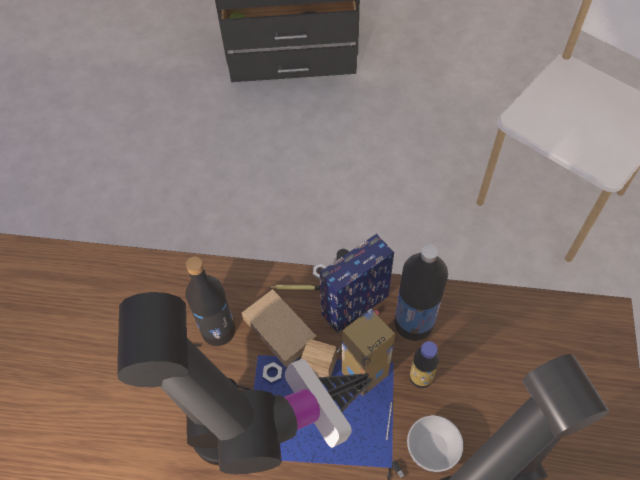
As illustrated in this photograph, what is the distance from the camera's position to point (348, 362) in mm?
1365

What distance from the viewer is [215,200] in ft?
8.606

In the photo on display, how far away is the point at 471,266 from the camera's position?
244.4 cm

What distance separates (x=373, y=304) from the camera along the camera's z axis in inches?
59.96

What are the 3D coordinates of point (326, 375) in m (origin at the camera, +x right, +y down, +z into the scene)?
(0.014, 0.282, 1.419)

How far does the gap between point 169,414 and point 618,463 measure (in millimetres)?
909

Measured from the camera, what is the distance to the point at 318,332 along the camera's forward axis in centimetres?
150.8

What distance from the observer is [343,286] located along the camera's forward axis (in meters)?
1.341

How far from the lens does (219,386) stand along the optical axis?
1003 millimetres

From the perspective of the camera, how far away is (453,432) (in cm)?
136.2

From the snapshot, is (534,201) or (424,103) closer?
(534,201)

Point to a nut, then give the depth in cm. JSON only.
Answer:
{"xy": [270, 368], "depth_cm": 145.4}

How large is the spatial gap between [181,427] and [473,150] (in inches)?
69.20

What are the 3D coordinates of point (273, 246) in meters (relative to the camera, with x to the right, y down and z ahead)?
(-0.171, 0.024, 2.509)

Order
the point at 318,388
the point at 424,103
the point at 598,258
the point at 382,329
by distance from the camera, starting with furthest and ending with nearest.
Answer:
1. the point at 424,103
2. the point at 598,258
3. the point at 382,329
4. the point at 318,388

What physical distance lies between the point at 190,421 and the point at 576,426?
2.238 feet

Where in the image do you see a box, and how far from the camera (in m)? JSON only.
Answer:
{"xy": [278, 327], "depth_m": 1.477}

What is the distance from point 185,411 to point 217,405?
175mm

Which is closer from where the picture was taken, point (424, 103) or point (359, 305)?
point (359, 305)
